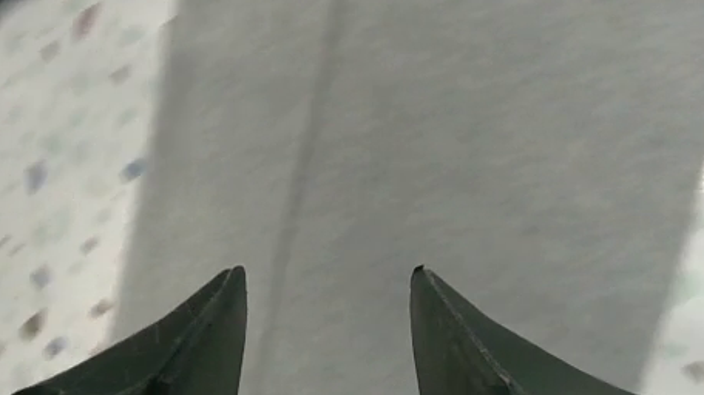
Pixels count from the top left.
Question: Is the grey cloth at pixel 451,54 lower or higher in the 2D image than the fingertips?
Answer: higher

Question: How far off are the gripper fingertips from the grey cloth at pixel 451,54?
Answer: around 20.9 centimetres

